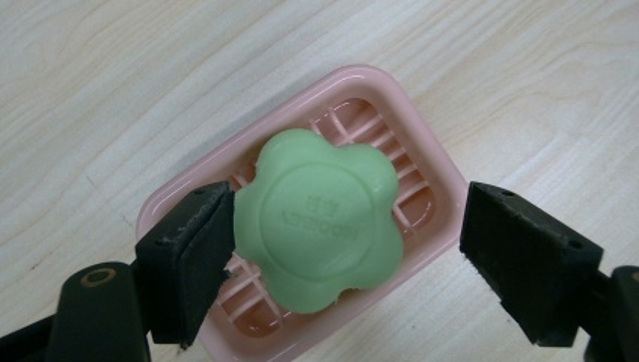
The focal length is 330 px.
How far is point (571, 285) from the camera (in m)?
0.065
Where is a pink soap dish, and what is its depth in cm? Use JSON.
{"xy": [353, 107], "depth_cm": 14.7}
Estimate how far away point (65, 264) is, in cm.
15.6
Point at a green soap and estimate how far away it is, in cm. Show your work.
Pixel: (318, 236)
Edge pixels: (310, 131), (323, 307)
Apparent size = √((323 - 310)² + (307 - 131)²) = 176 px
Real size ≈ 6.1 cm
Depth = focal length · real size / apparent size = 330 · 6.1 / 176 = 11.4 cm
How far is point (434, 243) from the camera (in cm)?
13.0
